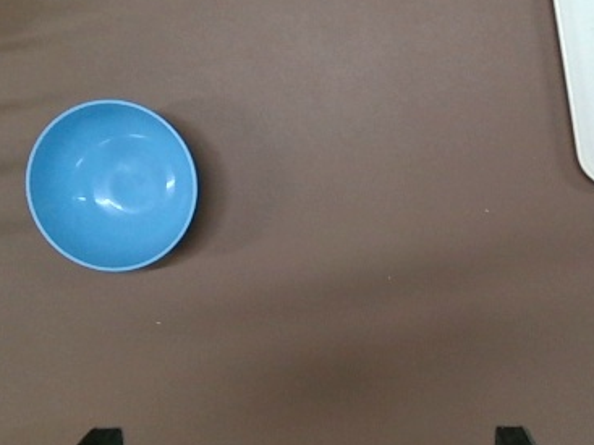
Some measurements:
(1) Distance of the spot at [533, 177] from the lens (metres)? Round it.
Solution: The depth is 0.52 meters.
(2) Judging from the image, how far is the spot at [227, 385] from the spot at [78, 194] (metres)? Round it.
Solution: 0.21 meters
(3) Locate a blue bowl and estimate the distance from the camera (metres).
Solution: [114, 185], 0.54 meters
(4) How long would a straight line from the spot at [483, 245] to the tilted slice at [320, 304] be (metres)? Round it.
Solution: I can't spot any tilted slice.
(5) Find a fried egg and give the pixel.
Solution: I can't answer that: there isn't a fried egg in the photo.
